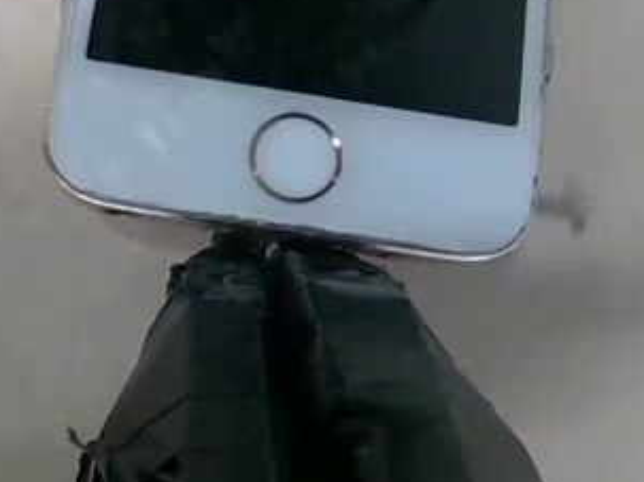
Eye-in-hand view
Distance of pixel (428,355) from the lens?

Approx. 3.0 inches

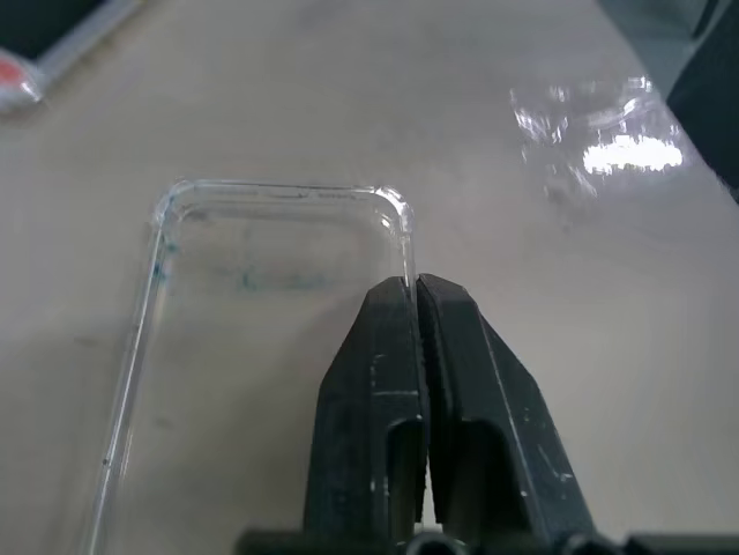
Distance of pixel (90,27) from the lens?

Approx. 5.1 inches

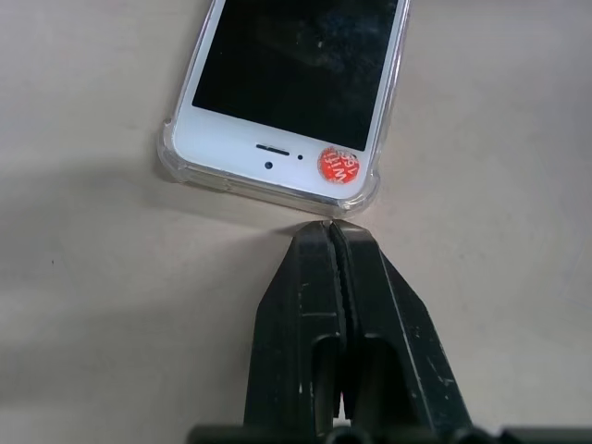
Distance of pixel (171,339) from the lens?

Approx. 3.7 inches

